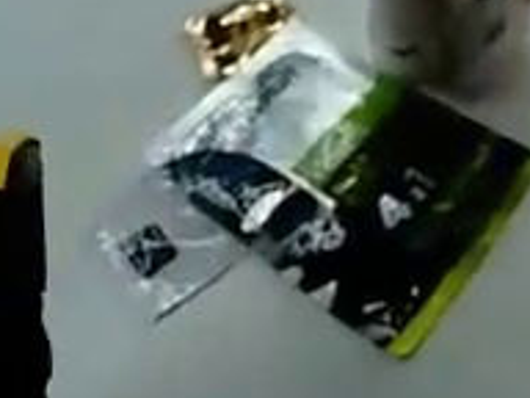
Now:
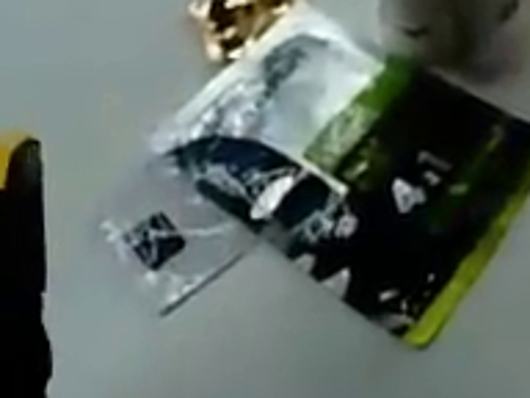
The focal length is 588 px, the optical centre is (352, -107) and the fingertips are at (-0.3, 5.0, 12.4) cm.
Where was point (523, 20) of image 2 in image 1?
[509, 42]
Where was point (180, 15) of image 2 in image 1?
[176, 31]
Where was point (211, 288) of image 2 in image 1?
[201, 297]
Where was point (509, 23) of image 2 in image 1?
[495, 45]
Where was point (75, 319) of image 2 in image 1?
[73, 321]
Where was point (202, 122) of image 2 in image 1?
[196, 137]
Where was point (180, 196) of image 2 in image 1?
[173, 208]
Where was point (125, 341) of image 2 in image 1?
[119, 346]
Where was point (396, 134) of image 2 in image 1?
[383, 151]
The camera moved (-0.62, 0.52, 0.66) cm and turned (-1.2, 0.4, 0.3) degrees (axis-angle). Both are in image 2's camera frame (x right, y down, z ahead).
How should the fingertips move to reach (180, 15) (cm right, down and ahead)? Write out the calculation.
Match in image 1: (176, 31)
Lens distortion: too large to triangulate
Depth by eye ≈ 32.4 cm
Right of the camera ≈ -10.0 cm
Down from the camera ≈ 7.0 cm
Offset = (right, down, depth) − fingertips = (-10.0, 7.0, 32.4) − (-0.3, 5.0, 12.4) = (-9.7, 2.0, 20.0) cm
Is that point where the fingertips would close? no
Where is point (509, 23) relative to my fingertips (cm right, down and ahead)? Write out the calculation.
Match in image 1: (495, 45)
Lens distortion: small
Corrected for the turn = (495, 45) rotated by (1.2, -0.4, -0.3) degrees = (491, 31)
Shift in x = 491 − 509 = -18 px
Pixels from centre = 491 − 352 = 139 px
Depth = (focal length × move right − pixels from centre × move ahead) ÷ shift = (588 × (-0.62) − 139 × 0.66) ÷ (-18) = (-364.56 − 91.74) ÷ (-18) = -456.3 ÷ (-18) = 25.4 cm
Right of the camera ≈ 7.1 cm
Down from the camera ≈ 5.9 cm
Offset = (right, down, depth) − fingertips = (7.1, 5.9, 25.4) − (-0.3, 5.0, 12.4) = (7.4, 0.9, 13.0) cm
Is that point where the fingertips would close? no
